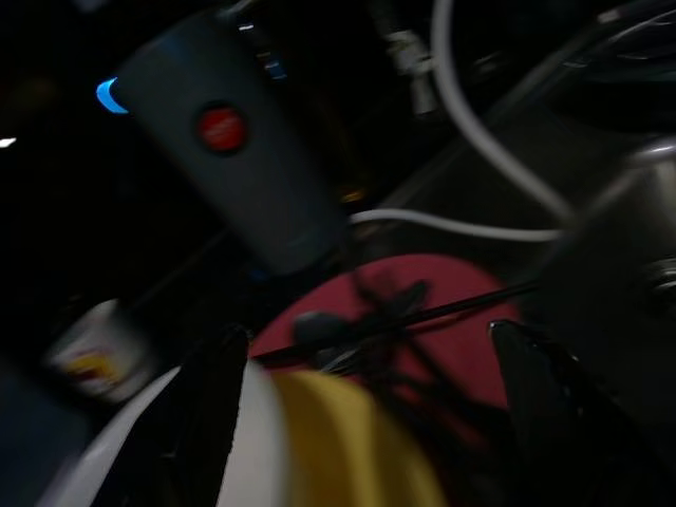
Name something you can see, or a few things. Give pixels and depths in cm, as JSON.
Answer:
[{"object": "plate", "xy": [445, 317], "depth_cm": 23.7}]

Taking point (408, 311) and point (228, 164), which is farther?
point (228, 164)

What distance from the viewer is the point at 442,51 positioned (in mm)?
362

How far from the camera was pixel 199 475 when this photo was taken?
73 millimetres

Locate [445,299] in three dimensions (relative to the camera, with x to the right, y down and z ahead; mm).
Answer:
(62, 26, 249)

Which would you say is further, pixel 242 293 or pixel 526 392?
pixel 242 293

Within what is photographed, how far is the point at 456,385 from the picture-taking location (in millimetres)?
201

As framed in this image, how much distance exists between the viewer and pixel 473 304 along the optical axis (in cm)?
23.1

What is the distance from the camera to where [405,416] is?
18.8 centimetres

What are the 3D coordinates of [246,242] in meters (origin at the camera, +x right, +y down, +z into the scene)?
(-0.095, -0.014, 0.444)

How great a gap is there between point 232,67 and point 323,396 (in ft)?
0.93

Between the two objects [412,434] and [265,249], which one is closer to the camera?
[412,434]

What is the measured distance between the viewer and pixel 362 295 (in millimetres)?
292

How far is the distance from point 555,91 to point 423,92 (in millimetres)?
158

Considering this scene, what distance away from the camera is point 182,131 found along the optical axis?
0.36 metres

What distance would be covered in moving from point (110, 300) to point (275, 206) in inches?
9.14

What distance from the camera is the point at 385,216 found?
1.478 feet

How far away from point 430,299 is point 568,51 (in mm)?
449
